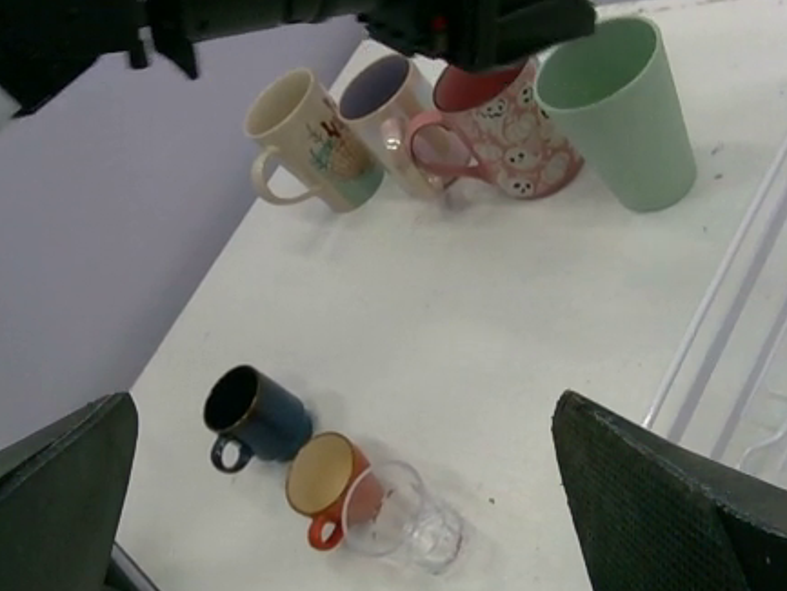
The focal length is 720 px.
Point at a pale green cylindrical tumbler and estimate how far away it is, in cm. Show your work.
Pixel: (653, 162)
Edges: (563, 134), (679, 102)
Size in the image = √((679 − 563)² + (134 − 102)²) = 120 px
True size ≈ 7.6 cm
Depth = focal length × true size / size in the image = 720 × 7.6 / 120 = 45.6 cm
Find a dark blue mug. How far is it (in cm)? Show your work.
Pixel: (257, 417)
Edges: (206, 424), (303, 407)
Size in the image = √((303 − 206)² + (424 − 407)²) = 98 px
True size ≈ 8.3 cm
Depth = focal length × true size / size in the image = 720 × 8.3 / 98 = 61.0 cm
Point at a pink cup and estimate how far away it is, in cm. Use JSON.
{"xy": [488, 111], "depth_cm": 54.8}
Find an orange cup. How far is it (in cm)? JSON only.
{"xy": [329, 462], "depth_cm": 52.8}
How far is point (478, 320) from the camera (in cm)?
58.6
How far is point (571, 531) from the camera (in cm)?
44.5
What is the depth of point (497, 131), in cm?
56.2
